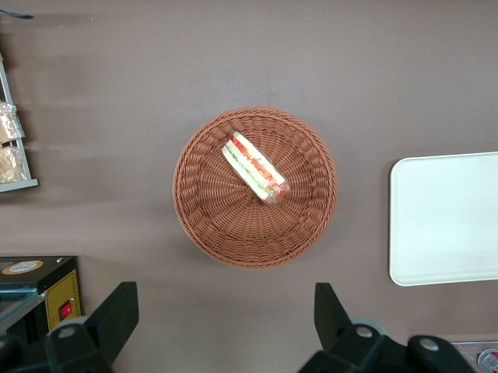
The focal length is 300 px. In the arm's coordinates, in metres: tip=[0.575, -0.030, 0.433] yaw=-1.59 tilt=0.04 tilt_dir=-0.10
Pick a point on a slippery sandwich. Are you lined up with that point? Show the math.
Slippery sandwich: pixel (256, 168)
Going straight down, the gripper lands at: (242, 189)
Offset right in the image ≈ 0.024 m
Offset up in the image ≈ 0.045 m
Image right, in the arm's axes = (cos(yaw), sin(yaw)) = (cos(-1.59), sin(-1.59)) = (-0.019, -1.000)
Image up, in the arm's axes = (-sin(yaw), cos(yaw)) = (1.000, -0.019)
Move = offset right × image right + offset up × image up = 0.024 × (-0.019, -1.000) + 0.045 × (1.000, -0.019) = (0.045, -0.025) m
Target = tip + move = (0.575, -0.030) + (0.045, -0.025) = (0.620, -0.055) m
Length of the move = √(0.045² + (-0.025)²) = 0.051 m
Lined up (within 0.02 m)? 0.051 ≥ 0.02, so no
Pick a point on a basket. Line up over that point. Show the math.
Basket: pixel (202, 225)
Going straight down, the gripper lands at: (242, 189)
Offset right in the image ≈ -0.077 m
Offset up in the image ≈ -0.067 m
Image right, in the arm's axes = (cos(yaw), sin(yaw)) = (cos(-1.59), sin(-1.59)) = (-0.019, -1.000)
Image up, in the arm's axes = (-sin(yaw), cos(yaw)) = (1.000, -0.019)
Move = offset right × image right + offset up × image up = -0.077 × (-0.019, -1.000) + (-0.067) × (1.000, -0.019) = (-0.066, 0.078) m
Target = tip + move = (0.575, -0.030) + (-0.066, 0.078) = (0.509, 0.048) m
Length of the move = √((-0.066)² + 0.078²) = 0.102 m
Already lined up (within 0.02 m)? 0.102 ≥ 0.02, so no
